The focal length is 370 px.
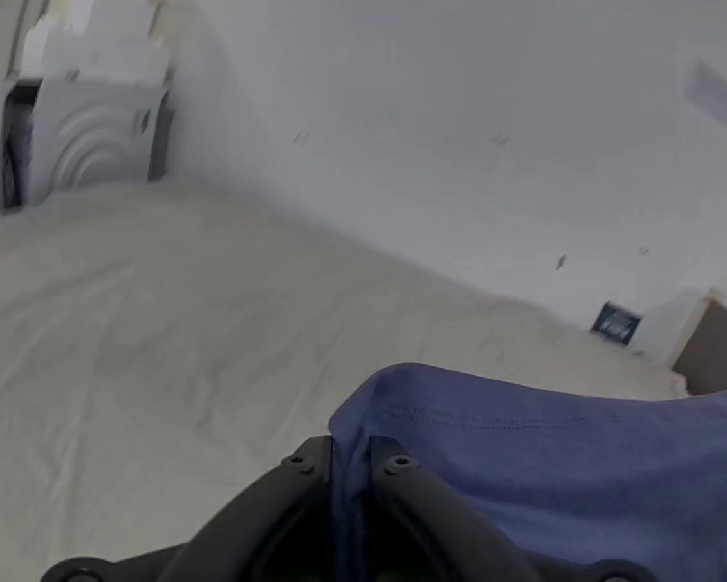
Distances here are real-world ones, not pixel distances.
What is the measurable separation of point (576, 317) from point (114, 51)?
1839 mm

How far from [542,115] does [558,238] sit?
0.40 meters

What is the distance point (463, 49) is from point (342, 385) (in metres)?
1.05

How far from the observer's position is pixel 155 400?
39.6 centimetres

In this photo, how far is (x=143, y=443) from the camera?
337 millimetres

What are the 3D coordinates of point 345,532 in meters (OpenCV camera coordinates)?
(-0.004, 0.065, 0.085)

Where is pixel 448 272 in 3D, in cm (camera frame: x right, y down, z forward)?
(28.6, -6.1, 121.2)

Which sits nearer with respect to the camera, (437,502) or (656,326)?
(437,502)

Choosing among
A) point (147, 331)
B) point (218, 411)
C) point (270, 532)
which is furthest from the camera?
point (147, 331)

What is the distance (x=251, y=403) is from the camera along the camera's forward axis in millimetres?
451

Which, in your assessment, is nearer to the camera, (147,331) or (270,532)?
(270,532)

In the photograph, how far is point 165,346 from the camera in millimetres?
482

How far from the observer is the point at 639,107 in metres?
0.85

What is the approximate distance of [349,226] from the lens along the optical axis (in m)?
1.25

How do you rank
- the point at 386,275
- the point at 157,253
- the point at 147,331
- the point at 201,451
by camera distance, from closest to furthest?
the point at 201,451
the point at 147,331
the point at 157,253
the point at 386,275

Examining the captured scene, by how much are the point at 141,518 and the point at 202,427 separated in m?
0.14

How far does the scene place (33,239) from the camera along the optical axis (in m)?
0.57

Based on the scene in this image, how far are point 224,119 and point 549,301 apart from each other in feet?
4.49

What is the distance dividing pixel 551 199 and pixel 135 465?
121.4cm

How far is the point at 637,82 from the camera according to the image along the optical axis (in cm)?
82.3

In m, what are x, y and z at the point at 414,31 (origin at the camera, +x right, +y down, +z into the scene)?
(0.169, -0.828, 0.971)

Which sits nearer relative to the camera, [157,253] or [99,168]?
[157,253]

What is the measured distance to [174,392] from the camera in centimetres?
41.8
